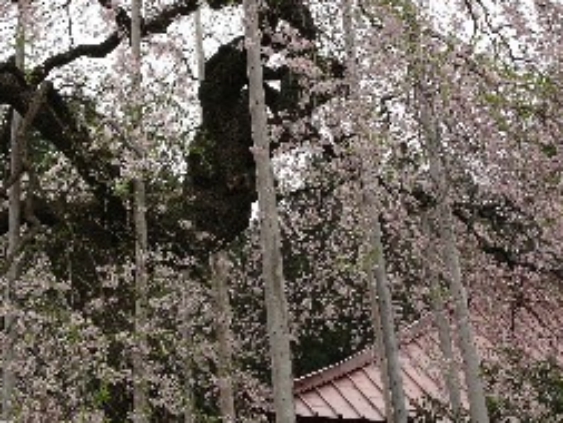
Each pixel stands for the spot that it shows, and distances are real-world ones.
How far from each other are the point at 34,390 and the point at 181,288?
8.99ft

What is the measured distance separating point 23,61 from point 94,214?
1938 millimetres

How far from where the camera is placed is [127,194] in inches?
357

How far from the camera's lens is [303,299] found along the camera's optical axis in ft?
45.5

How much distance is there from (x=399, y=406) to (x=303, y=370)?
1672 centimetres

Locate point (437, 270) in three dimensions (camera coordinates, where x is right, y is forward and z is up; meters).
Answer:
(1.50, 9.82, -0.57)

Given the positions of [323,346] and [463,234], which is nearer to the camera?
[463,234]

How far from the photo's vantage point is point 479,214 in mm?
10245

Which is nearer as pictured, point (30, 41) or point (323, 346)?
point (30, 41)

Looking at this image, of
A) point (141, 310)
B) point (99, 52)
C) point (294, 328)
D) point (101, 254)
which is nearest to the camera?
point (141, 310)

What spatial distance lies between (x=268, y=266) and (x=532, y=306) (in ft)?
19.0

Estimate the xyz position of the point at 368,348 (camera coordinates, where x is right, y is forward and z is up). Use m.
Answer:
(1.38, 16.16, -2.21)

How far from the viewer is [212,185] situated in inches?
390

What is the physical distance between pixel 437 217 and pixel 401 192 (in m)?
1.15

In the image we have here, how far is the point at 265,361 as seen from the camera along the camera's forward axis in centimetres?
1567

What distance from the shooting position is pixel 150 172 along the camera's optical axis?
8.84m

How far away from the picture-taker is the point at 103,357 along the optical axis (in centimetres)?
731

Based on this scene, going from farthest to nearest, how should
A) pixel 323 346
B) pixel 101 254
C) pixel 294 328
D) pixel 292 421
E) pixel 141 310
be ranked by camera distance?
pixel 323 346 → pixel 294 328 → pixel 101 254 → pixel 141 310 → pixel 292 421

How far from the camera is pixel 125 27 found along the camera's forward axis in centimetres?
1039

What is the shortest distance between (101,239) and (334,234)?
3.77 m

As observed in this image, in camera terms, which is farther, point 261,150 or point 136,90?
point 136,90

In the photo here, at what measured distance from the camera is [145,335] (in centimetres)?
756

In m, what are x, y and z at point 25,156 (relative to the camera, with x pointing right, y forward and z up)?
(-2.18, 8.20, 0.47)
